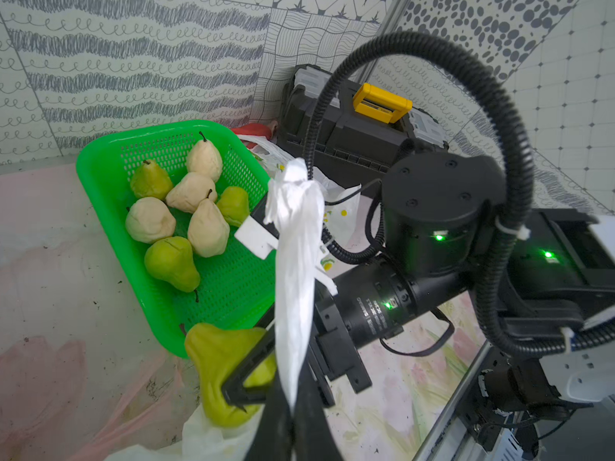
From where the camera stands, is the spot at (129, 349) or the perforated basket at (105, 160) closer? The spot at (129, 349), I think.
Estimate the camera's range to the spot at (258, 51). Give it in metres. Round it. Around 0.56 metres.
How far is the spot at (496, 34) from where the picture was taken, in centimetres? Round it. Estimated at 59 centimetres.
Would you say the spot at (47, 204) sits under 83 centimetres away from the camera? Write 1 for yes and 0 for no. 1
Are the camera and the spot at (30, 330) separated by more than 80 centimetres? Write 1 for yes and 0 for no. 0
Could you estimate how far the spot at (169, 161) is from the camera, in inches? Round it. It's about 19 inches away.
